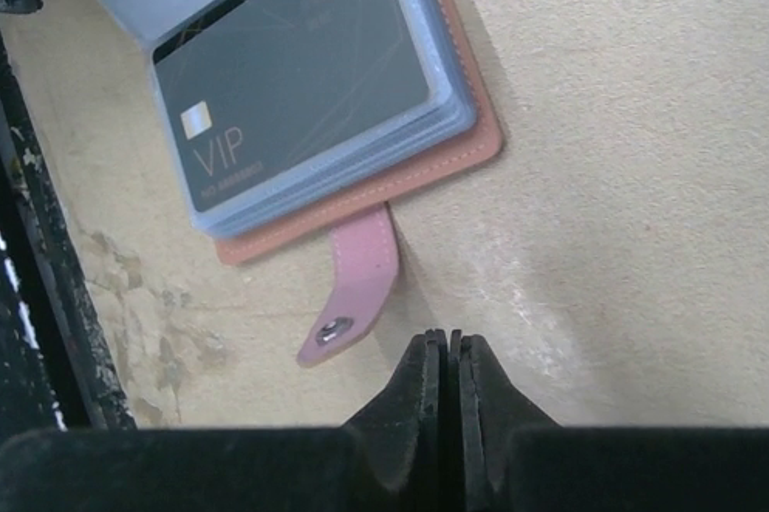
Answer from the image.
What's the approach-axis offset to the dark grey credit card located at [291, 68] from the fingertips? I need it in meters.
Still 0.068 m.

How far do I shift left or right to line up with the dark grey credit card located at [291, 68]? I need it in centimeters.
Something like 4.4 cm left.

